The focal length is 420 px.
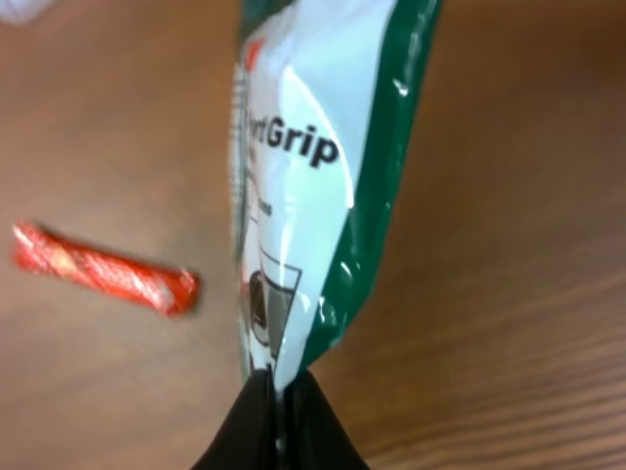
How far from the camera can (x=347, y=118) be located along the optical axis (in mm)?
72

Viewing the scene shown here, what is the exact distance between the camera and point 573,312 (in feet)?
0.767

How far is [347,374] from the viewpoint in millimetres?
258

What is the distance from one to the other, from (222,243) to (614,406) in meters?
0.237

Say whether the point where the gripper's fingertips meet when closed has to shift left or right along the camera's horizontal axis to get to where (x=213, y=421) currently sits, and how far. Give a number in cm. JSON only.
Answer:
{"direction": "left", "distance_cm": 5.9}

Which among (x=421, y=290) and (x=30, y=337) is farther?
(x=30, y=337)

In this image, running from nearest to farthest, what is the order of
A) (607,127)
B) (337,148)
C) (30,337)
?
(337,148) < (607,127) < (30,337)

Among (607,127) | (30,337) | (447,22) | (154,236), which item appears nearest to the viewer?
(607,127)

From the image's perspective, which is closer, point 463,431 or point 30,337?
point 463,431

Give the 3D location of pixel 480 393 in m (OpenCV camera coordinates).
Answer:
(0.093, 0.088, 0.242)

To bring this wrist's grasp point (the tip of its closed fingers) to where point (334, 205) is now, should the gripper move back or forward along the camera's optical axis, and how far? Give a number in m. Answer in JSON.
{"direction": "back", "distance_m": 0.019}

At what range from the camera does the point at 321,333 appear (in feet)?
0.261

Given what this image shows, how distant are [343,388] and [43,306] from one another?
0.236 metres

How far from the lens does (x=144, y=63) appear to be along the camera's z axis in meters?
0.304

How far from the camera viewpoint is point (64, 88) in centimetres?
31.9

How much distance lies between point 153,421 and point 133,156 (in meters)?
0.189

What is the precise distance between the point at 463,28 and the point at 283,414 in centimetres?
25.3

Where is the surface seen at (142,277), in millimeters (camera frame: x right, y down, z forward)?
(-116, 29, 280)

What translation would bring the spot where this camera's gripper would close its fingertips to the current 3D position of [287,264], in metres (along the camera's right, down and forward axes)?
(0.002, -0.029, -0.017)

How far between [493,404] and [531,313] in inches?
2.12

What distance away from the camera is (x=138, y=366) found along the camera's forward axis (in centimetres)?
29.0

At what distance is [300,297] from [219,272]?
0.694 feet

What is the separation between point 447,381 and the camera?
0.246 meters

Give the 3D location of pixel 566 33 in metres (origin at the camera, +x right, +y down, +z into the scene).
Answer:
(0.140, -0.111, 0.242)

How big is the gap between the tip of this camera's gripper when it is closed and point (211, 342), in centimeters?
19.7

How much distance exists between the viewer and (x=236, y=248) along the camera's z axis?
257 mm
